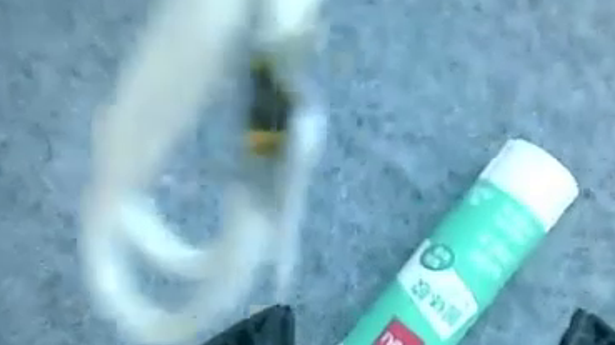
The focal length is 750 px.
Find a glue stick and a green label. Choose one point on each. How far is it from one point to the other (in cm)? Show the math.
Glue stick: at (439, 304), depth ~ 15.7 cm
Green label: at (467, 262), depth ~ 15.9 cm
Difference across the image ~ 1.1 cm
Depth difference = 15.9 - 15.7 = 0.2 cm
Straight-line distance = sqrt(difference across the image**2 + depth difference**2) = sqrt(1.1**2 + 0.2**2) = 1.1 cm
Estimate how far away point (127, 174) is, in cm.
19.6
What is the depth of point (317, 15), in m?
0.202
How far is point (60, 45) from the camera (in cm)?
21.1
